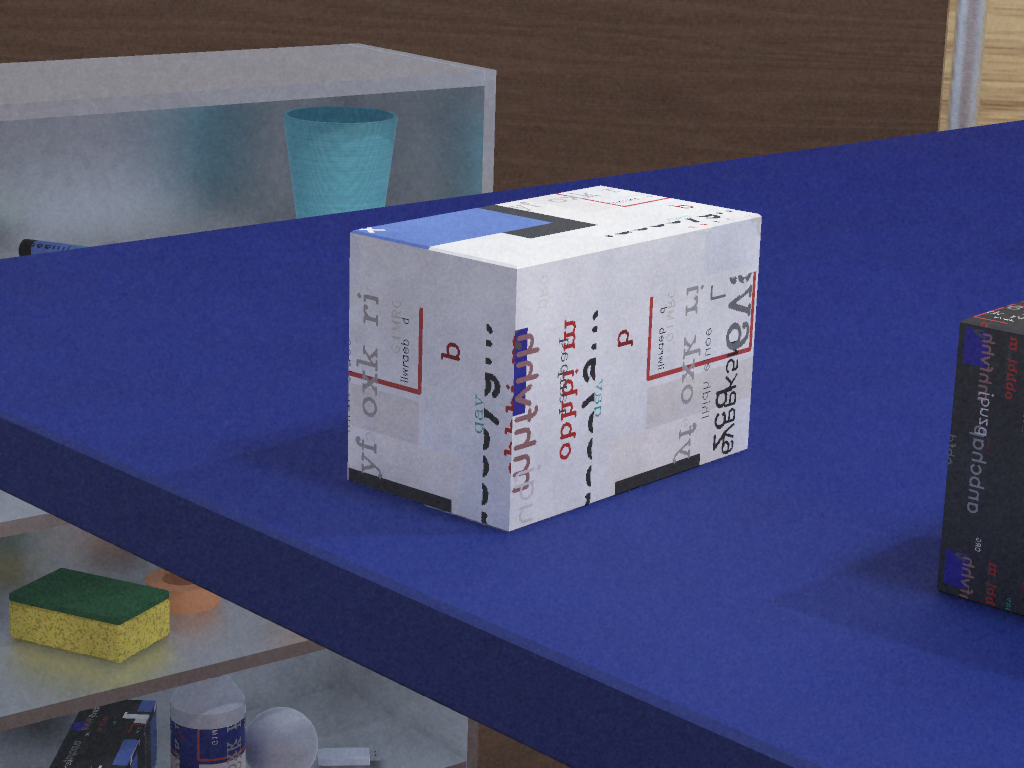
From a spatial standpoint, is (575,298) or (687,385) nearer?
(575,298)

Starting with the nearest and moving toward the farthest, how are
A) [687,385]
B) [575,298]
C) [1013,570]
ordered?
1. [1013,570]
2. [575,298]
3. [687,385]

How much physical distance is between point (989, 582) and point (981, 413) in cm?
4.7

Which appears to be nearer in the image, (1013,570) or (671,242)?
(1013,570)

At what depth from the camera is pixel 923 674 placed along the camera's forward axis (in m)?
0.54

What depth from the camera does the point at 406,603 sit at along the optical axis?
1.933ft

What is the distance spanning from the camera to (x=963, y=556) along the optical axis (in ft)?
1.93

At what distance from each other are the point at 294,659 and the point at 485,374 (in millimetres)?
1255

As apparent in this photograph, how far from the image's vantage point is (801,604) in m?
0.59

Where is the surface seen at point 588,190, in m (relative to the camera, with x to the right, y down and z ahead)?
(0.026, -0.065, 0.732)

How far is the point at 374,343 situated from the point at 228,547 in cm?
7.5

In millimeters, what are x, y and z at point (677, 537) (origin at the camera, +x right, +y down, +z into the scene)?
(48, 45, 636)

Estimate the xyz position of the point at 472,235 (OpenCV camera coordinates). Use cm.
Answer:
(-1.2, -4.5, 65.3)

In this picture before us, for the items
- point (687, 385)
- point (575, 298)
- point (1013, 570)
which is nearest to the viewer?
point (1013, 570)

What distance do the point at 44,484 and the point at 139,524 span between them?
5.7cm

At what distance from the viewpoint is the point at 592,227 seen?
671 mm

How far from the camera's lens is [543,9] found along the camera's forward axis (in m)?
3.06

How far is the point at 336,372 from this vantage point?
0.80m

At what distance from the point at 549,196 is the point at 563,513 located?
0.12 metres

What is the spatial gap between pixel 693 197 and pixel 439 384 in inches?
21.62

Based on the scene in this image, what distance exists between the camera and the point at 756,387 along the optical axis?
0.80m

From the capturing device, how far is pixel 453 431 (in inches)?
25.27
